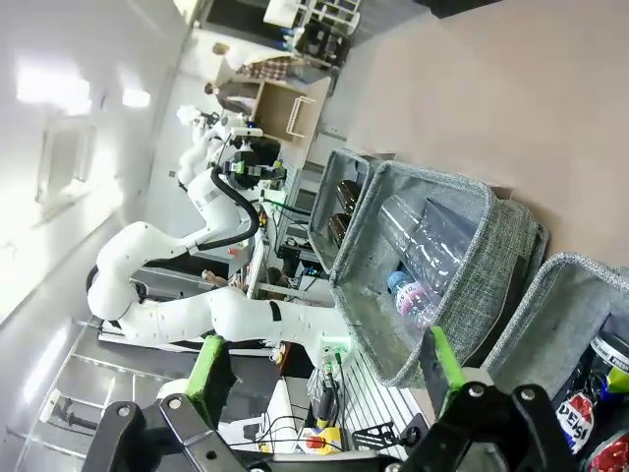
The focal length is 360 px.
> closest to cam between the spot at pixel 413,324 and the spot at pixel 11,191? Tell me briefly.
Going with the spot at pixel 413,324.
> Estimate the distance that separates the spot at pixel 476,301 and the spot at pixel 525,96. I need it in meters. Tell me briefly.
Just about 0.268m.
> Please report the distance between the lens and the spot at pixel 462,24. I need it in meters. Tell me briefly.
Looks like 0.512m.
> From the camera's point of view, is the spot at pixel 276,229 or the spot at pixel 525,96 farther away? Tell me briefly.
Looks like the spot at pixel 276,229.
